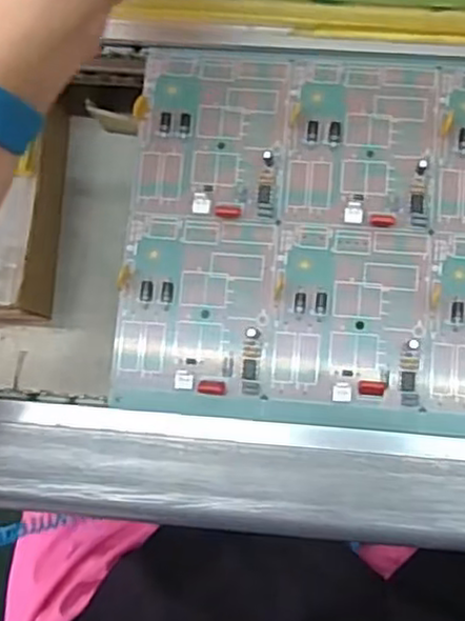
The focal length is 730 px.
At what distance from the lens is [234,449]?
32.7cm

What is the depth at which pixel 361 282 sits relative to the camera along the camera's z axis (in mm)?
340

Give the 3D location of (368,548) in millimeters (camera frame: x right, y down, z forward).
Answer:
(74, 130, 394)

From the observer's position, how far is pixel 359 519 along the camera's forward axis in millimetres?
316

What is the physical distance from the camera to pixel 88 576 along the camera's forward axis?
1.501 ft

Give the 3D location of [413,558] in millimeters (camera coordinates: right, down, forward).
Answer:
(98, 133, 388)

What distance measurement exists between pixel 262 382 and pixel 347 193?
9.9 centimetres

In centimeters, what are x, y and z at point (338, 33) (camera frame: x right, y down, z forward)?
(5.2, -13.7, 35.3)

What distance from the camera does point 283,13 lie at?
0.353 metres

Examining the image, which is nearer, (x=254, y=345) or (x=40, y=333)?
(x=254, y=345)

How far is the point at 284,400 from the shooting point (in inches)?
13.24

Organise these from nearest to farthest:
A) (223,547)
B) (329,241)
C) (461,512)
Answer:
(461,512)
(329,241)
(223,547)

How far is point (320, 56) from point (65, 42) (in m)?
0.138

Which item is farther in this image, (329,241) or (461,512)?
(329,241)

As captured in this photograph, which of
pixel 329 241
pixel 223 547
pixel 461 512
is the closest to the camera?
pixel 461 512

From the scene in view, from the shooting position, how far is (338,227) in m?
0.345

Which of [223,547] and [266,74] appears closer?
[266,74]

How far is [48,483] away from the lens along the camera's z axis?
1.096 feet

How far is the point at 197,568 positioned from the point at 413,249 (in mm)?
219

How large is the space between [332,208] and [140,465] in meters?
0.149

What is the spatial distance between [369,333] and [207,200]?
0.100 meters

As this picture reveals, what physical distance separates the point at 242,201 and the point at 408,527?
16.8 centimetres

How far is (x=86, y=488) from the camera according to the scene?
0.331 metres
